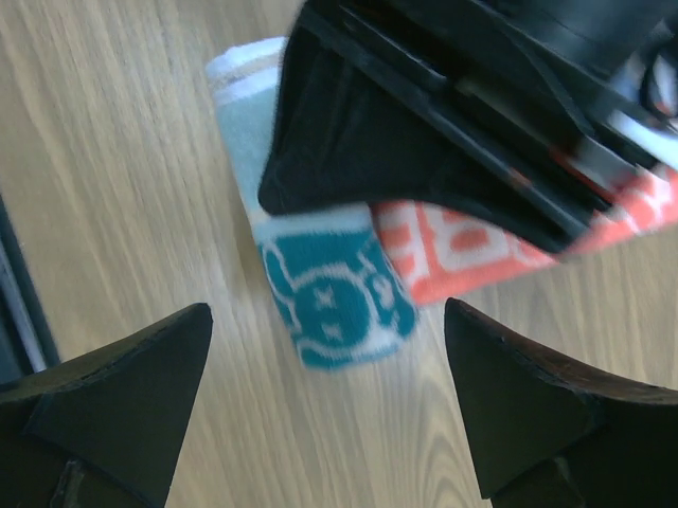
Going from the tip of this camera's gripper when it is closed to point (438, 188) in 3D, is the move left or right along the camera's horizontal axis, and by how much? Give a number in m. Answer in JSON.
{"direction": "right", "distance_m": 0.032}

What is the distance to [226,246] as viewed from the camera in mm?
204

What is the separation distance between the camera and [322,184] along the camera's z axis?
147 mm

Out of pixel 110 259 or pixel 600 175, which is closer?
pixel 600 175

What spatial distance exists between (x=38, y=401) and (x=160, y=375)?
0.136ft

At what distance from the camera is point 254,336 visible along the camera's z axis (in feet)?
0.70

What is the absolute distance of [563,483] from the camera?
7.0 cm

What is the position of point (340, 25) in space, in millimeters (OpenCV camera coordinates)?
(0, -62, 111)

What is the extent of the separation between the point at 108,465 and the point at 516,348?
91mm

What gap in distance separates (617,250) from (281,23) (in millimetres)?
202

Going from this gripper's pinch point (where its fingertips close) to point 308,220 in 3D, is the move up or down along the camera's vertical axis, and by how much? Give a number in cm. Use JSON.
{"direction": "up", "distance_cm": 3.4}

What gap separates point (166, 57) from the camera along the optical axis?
0.18m

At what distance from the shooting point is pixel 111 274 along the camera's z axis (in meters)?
0.20

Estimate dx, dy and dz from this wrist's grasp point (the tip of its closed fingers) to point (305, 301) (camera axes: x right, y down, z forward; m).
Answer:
(-0.009, -0.001, 0.022)

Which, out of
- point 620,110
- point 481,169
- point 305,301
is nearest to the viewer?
point 620,110

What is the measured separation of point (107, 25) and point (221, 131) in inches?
2.78

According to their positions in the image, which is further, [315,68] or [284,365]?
[284,365]

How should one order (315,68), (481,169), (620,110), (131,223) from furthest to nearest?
1. (131,223)
2. (315,68)
3. (481,169)
4. (620,110)

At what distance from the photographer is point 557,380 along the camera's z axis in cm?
7.7

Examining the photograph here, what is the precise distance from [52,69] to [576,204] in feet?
0.70

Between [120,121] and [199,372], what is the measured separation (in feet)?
0.41

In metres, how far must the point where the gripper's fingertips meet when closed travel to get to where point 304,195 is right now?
0.04

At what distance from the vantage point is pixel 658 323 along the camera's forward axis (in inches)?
9.00

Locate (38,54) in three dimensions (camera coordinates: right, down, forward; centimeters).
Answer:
(-13.3, -8.9, 18.1)

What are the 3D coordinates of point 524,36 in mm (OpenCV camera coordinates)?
(39, -46, 87)

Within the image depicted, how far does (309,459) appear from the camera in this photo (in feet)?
0.76
